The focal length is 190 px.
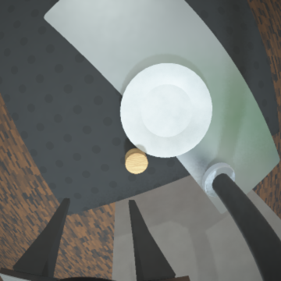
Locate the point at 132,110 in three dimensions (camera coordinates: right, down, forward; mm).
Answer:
(-16, -60, 378)

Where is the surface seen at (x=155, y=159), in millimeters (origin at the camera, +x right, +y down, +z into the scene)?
(35, 43, 430)

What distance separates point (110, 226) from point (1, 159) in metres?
0.95

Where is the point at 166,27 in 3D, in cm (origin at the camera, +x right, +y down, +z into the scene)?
(6.0, -22.9, 34.2)

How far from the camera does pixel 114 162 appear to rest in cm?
42.2

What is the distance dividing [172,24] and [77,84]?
9.22 inches

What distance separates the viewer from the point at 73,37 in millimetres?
328

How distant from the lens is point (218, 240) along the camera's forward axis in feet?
1.95

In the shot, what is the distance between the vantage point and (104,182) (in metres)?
0.44

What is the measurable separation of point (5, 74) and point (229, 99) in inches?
20.10

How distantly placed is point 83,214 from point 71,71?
3.876 ft

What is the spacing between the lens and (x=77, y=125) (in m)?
0.39

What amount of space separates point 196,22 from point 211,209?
0.69 metres

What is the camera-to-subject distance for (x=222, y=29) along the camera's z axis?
35.4 cm

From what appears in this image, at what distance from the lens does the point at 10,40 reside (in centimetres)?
30.7

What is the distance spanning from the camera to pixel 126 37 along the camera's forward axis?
0.34 metres

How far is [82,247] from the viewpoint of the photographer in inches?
54.93
